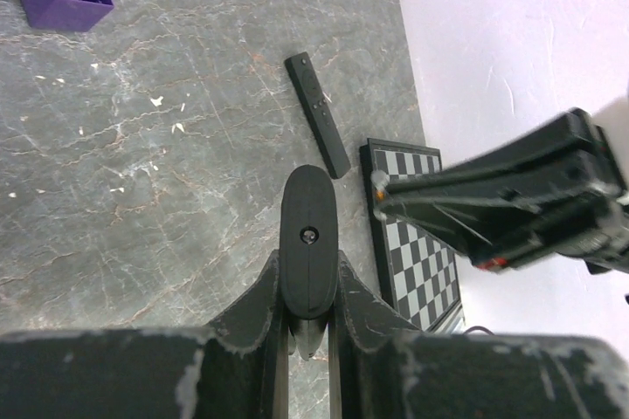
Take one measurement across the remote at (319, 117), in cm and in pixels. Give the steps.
Physical size: about 15.0 cm
Opposite edges: (295, 55), (343, 175)
Apparent size = sqrt((343 - 295)^2 + (175 - 55)^2) = 129 px
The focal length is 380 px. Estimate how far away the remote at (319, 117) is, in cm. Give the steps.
Depth = focal length * physical size / apparent size = 380 * 15.0 / 129 = 44.2 cm
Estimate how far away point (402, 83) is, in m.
0.71
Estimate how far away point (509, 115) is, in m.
0.71
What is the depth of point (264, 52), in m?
0.39
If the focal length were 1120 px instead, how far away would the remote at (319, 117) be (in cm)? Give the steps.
Depth = focal length * physical size / apparent size = 1120 * 15.0 / 129 = 130.2 cm
